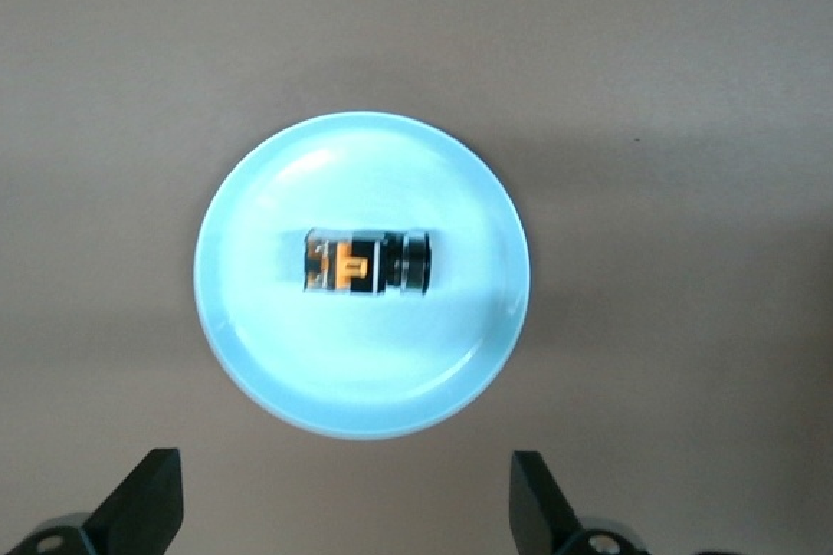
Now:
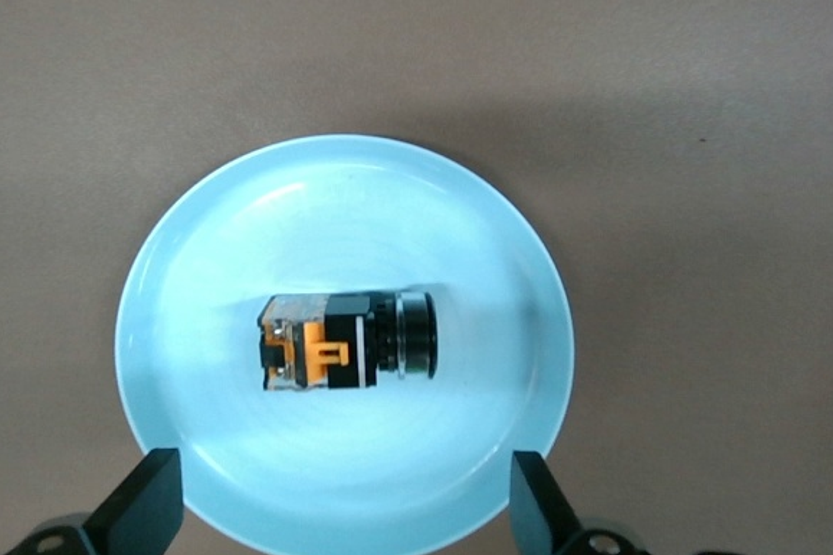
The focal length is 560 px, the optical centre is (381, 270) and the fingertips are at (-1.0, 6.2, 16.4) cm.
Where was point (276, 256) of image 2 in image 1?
[319, 198]
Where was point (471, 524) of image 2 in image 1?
[442, 411]
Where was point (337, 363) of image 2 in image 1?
[358, 275]
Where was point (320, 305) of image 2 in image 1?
[348, 234]
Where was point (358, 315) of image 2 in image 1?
[377, 240]
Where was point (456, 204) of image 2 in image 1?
[455, 172]
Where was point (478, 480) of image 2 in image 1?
[451, 381]
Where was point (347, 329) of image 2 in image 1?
[367, 249]
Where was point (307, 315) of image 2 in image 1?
[339, 239]
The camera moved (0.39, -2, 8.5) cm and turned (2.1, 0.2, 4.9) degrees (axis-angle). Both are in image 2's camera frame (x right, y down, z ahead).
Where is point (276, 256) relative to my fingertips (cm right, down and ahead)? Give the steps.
In image 1: (319, 198)
Lens distortion: small
With the camera's turn undone = (319, 198) rotated by (-2.1, -0.2, -4.9) degrees = (312, 224)
Disparity in x = 312 − 276 = 36 px
Pixels from centre = 312 − 381 = -69 px
Depth = (focal length × move right − pixels from centre × move ahead) / disparity = (560 × 0.39 − (-69) × 8.5) / 36 = (218.4 − (-586.5)) / 36 = 804.9 / 36 = 22.4 cm
Right of the camera = (x − centre x) × depth / focal length = (276 − 381) × 22.4 / 560 = -4.2 cm
Down from the camera = (y − centre y) × depth / focal length = (256 − 270) × 22.4 / 560 = -0.6 cm
Offset = (right, down, depth) − fingertips = (-4.2, -0.6, 22.4) − (-1.0, 6.2, 16.4) = (-3.2, -6.8, 6.0) cm
If I closed now, would that point be between the fingertips? no
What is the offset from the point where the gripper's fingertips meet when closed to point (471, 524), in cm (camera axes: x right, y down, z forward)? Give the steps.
In image 1: (442, 411)
Lens distortion: small
With the camera's turn undone = (442, 411) rotated by (-2.1, -0.2, -4.9) degrees = (453, 427)
Disparity in y = 427 − 524 = -97 px
Pixels from centre = 427 − 270 = 157 px
Depth = (focal length × move down − pixels from centre × move ahead) / disparity = (560 × (-2) − 157 × 8.5) / (-97) = (-1120 − 1334.5) / (-97) = -2454.5 / (-97) = 25.3 cm
Right of the camera = (x − centre x) × depth / focal length = (471 − 381) × 25.3 / 560 = 4.1 cm
Down from the camera = (y − centre y) × depth / focal length = (524 − 270) × 25.3 / 560 = 11.5 cm
Offset = (right, down, depth) − fingertips = (4.1, 11.5, 25.3) − (-1.0, 6.2, 16.4) = (5.1, 5.3, 8.9) cm
If I closed now, would that point be between the fingertips? no
